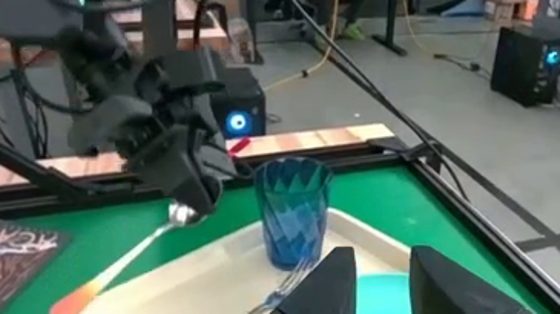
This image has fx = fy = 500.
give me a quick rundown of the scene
A robot workspace with a green tabletop holding a cream tray, with a translucent blue cup and some utensils on it. A dark robot arm reaches in from the left, and black gripper fingers show at the bottom edge. Behind the table there's a grey floor with cables and black computer towers.
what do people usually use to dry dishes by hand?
a tea towel
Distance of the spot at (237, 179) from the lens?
Relative to the camera, the spot at (237, 179) sits at a depth of 0.8 meters.
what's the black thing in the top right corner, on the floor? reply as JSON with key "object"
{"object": "black computer tower with a blue light"}
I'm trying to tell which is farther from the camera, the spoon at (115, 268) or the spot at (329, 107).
Out of the spoon at (115, 268) and the spot at (329, 107), the one further from the camera is the spot at (329, 107).
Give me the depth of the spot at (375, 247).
The distance between the lens and the spot at (375, 247) is 0.6 meters.
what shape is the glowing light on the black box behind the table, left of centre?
round, like a ring
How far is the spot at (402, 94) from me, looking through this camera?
The camera is separated from the spot at (402, 94) by 3.8 meters.
